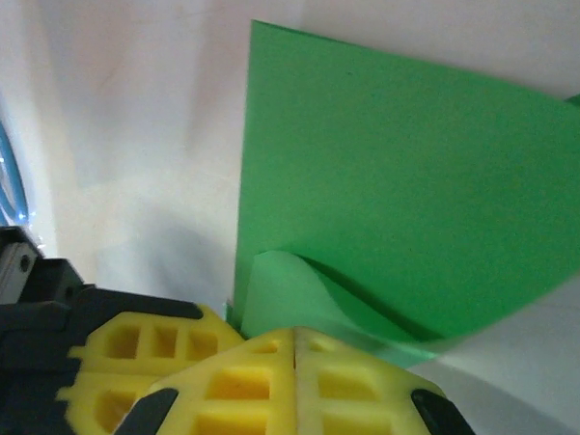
[request] What's the depth of the surface at (292, 142) in this frame?
[reply] Approximately 9.7 centimetres
[request] Answer this for the image: the paper @ (388, 164) closer to the camera than the surface at (214, 264)? (yes/no)
[reply] Yes
[request] Let me know the depth of the surface at (17, 143).
[reply] Approximately 33.1 centimetres
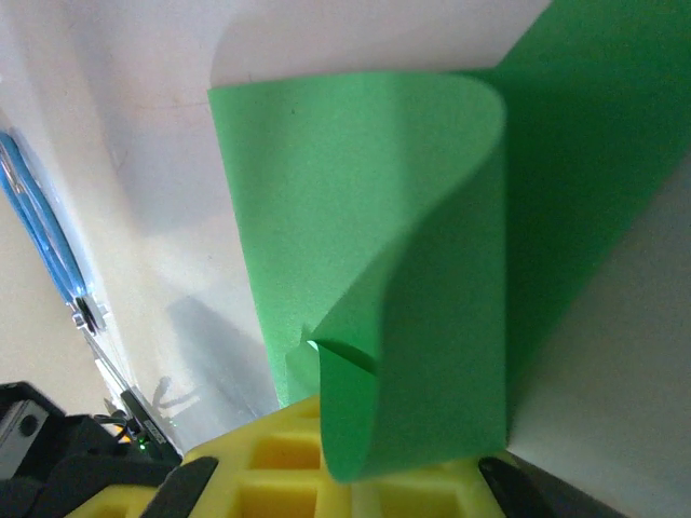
[request] What's the depth of the paper @ (356, 194) in this frame?
[reply] Approximately 6.5 centimetres
[request] Answer this for the image: the surface at (293, 114) closer to the camera than the surface at (54, 23)? (yes/no)
[reply] Yes
[request] Let me know the depth of the surface at (414, 442).
[reply] Approximately 7.1 centimetres
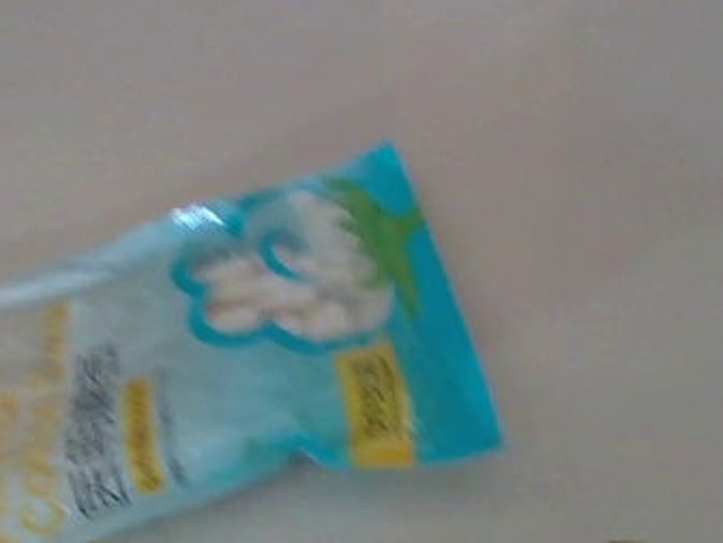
[request] What's the depth of the pale blue printed packet @ (125, 415) in this frame?
[reply] Approximately 17.6 centimetres
[request] Let me know the depth of the pale table @ (704, 93).
[reply] Approximately 23.7 centimetres
